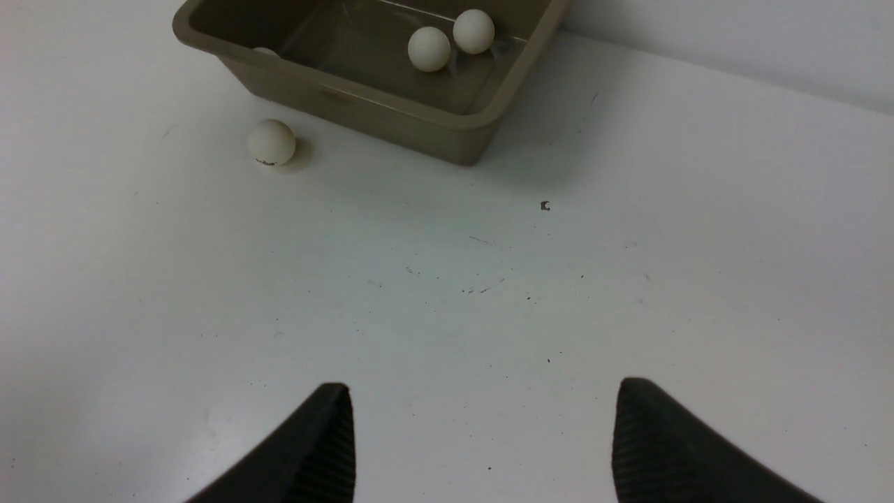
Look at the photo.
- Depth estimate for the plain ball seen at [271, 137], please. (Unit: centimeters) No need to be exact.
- 54 cm.
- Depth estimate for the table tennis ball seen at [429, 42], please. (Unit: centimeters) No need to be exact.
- 59 cm.
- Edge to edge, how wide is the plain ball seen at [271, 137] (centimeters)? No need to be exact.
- 4 cm.
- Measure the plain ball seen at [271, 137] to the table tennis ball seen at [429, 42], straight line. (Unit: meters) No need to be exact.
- 0.17 m.
